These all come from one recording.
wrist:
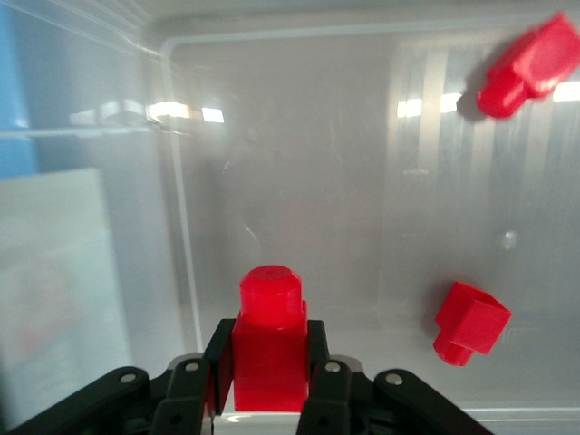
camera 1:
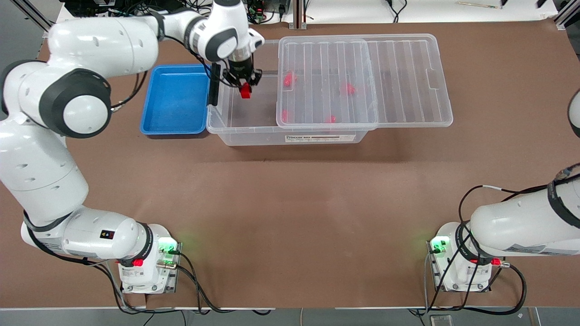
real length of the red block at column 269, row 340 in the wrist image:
59mm
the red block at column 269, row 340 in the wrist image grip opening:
30mm
